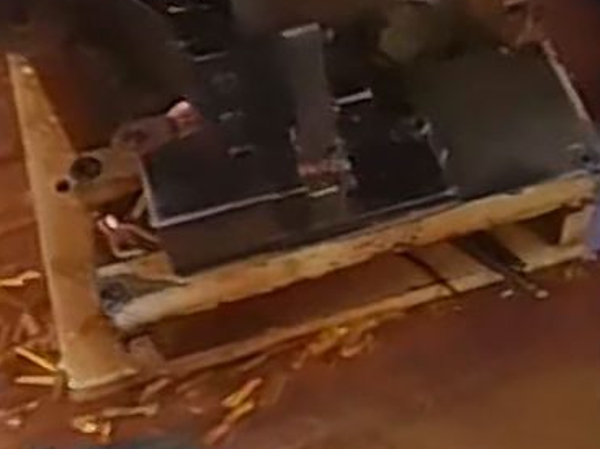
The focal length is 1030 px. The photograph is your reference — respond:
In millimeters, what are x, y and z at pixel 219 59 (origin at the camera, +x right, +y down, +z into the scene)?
(-26, -54, 349)

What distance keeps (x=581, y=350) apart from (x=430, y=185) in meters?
0.126

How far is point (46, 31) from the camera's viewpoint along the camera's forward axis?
1.285ft

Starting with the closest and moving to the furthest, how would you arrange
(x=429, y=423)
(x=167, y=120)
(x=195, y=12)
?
(x=195, y=12) < (x=167, y=120) < (x=429, y=423)

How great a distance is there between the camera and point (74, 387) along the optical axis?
0.523 meters

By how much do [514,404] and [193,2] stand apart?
26.2 centimetres

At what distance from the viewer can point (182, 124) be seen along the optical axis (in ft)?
1.484

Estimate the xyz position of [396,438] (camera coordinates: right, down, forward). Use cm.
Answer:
(4.7, 10.5, 50.1)

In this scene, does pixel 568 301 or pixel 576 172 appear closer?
pixel 576 172

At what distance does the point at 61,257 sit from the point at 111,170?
74mm

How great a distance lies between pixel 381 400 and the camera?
51.1cm

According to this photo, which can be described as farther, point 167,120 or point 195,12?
point 167,120

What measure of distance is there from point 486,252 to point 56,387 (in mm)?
226

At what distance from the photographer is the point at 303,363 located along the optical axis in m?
0.524

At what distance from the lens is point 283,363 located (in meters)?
0.524

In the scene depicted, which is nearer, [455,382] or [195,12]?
[195,12]

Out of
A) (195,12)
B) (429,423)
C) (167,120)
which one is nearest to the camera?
(195,12)

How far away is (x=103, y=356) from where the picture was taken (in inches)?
20.60

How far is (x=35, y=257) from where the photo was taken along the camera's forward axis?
569mm

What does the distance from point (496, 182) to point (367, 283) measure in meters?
0.099

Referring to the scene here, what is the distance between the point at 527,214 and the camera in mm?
491

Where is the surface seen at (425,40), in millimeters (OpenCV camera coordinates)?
(68, -100, 558)

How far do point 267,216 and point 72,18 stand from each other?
116mm
